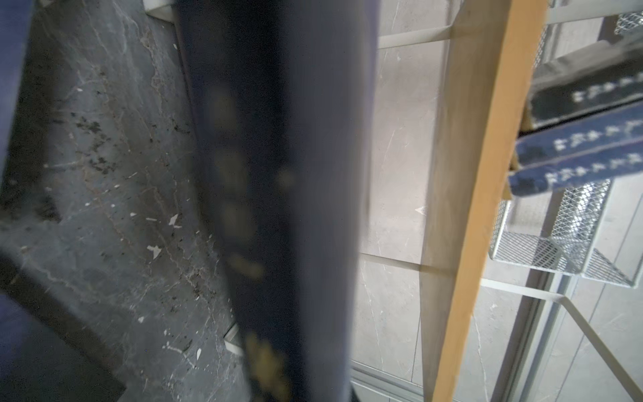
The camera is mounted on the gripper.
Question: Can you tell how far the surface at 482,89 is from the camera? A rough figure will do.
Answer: The camera is 11 centimeters from the surface at 482,89.

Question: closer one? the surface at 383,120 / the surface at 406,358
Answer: The surface at 383,120, I think.

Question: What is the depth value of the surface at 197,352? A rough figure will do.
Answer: It's roughly 22 centimeters from the lens.

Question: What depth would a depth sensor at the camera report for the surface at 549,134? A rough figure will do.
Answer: Looks like 9 centimeters.

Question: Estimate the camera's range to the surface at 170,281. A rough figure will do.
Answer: Looks like 18 centimeters.

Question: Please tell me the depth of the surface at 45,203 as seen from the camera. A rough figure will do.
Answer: Looks like 12 centimeters.

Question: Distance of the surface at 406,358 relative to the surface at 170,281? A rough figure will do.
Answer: About 60 centimeters, straight-line.

